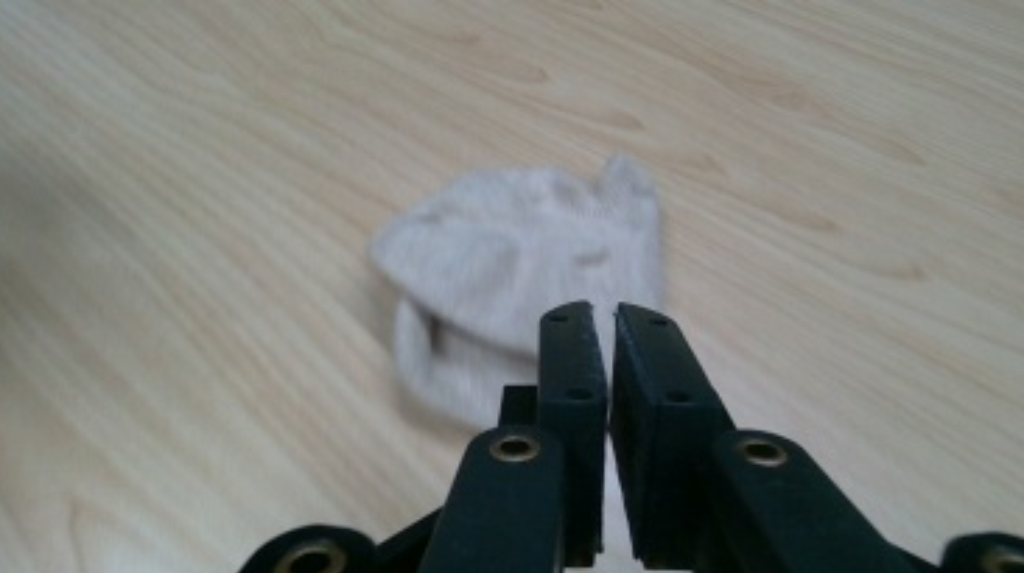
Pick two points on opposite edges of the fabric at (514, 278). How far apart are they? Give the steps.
Actual size ≈ 9.6 cm
Opposite edges: (394, 350), (654, 195)
Size in pixels = √((654 − 394)² + (350 − 195)²) = 303 px
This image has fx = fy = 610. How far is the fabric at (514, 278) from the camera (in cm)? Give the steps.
Depth = focal length × actual size ÷ size in pixels = 610 × 9.6 ÷ 303 = 19.3 cm
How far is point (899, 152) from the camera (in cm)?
24.3
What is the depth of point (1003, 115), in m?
0.259
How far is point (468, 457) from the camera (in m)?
0.070
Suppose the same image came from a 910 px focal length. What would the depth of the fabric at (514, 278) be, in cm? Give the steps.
Depth = focal length × actual size ÷ size in pixels = 910 × 9.6 ÷ 303 = 28.8 cm
